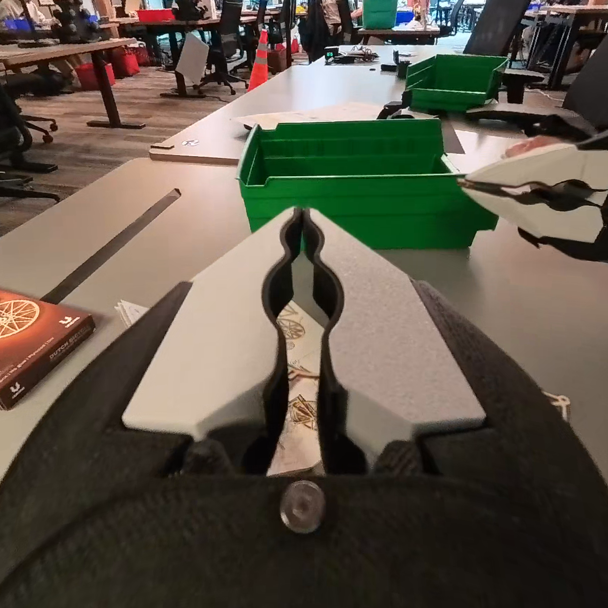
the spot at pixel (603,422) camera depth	28 centimeters
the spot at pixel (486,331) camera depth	35 centimeters
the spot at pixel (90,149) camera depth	278 centimeters
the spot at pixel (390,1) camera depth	314 centimeters
